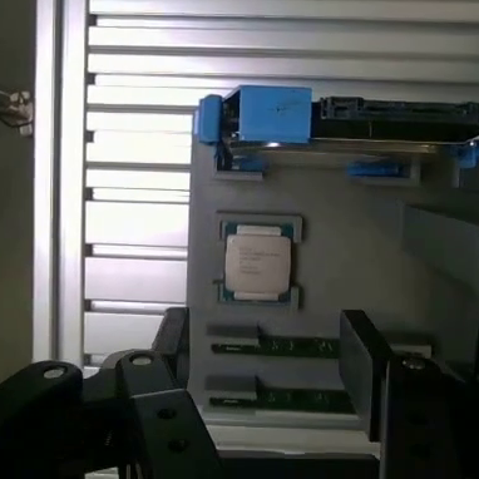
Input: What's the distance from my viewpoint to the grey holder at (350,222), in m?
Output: 0.331 m
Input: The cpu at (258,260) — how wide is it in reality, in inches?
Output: 1.7 in
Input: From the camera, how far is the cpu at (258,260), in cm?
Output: 32.1 cm
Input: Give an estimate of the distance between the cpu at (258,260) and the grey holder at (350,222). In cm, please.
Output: 6.7 cm
